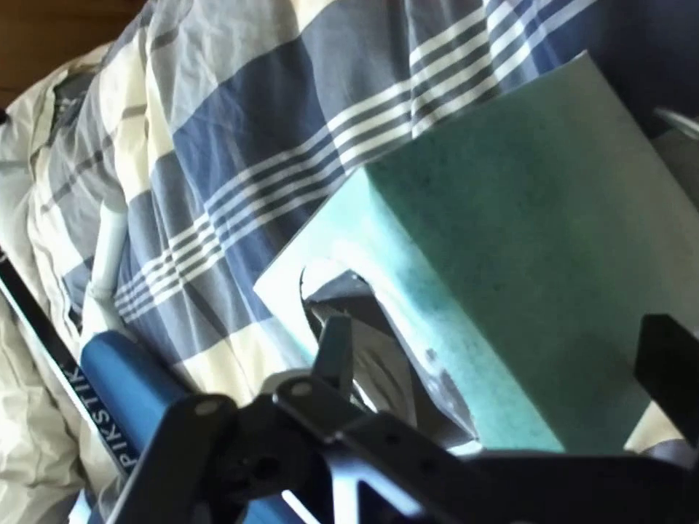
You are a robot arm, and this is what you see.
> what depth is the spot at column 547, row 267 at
151 mm
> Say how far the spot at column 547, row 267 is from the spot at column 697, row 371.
47 mm
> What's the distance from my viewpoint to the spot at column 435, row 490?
77 mm
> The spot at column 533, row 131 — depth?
168 mm
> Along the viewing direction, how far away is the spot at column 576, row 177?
170 mm
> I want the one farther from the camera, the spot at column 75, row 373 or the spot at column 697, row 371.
the spot at column 75, row 373
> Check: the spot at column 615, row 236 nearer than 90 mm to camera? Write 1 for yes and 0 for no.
0
